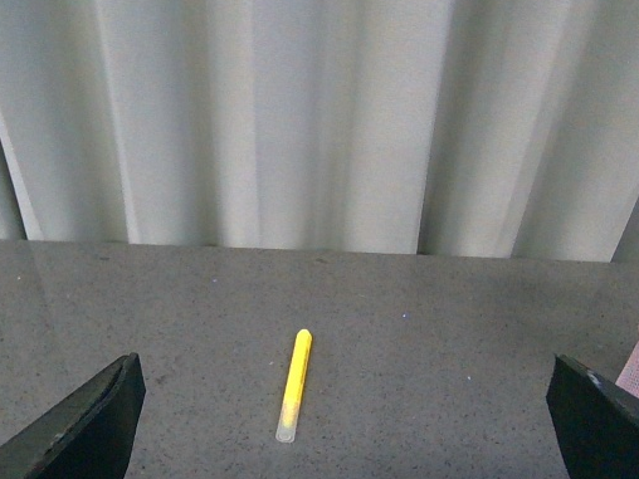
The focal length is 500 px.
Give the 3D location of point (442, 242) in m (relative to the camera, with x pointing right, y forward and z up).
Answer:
(0.171, 0.713, -0.004)

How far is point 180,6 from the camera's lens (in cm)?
54.0

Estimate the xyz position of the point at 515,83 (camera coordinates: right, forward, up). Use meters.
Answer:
(0.216, 0.575, 0.172)

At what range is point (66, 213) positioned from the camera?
2.117 feet

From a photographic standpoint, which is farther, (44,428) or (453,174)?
(453,174)

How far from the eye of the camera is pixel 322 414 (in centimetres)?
42.6

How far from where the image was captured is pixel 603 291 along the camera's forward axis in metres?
0.637

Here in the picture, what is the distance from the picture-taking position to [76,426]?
72 mm

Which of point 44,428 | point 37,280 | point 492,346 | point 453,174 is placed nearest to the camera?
point 44,428

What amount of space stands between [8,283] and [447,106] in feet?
1.832

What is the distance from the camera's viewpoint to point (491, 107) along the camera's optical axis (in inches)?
23.63

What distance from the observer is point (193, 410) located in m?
0.418

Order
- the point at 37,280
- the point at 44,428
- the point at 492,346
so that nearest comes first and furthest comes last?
the point at 44,428
the point at 492,346
the point at 37,280

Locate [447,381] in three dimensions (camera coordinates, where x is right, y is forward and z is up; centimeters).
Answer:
(12.1, 47.3, -13.5)

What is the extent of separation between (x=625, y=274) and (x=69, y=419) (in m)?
0.748

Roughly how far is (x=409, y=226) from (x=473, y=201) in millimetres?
87

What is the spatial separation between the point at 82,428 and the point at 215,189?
23.18 inches

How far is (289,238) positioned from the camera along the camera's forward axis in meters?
0.680

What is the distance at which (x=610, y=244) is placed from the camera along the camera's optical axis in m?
0.695

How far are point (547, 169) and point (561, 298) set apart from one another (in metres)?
0.175

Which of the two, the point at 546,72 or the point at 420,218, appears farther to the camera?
the point at 420,218

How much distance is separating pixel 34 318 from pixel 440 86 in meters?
0.511

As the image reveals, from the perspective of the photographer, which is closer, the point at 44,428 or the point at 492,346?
the point at 44,428
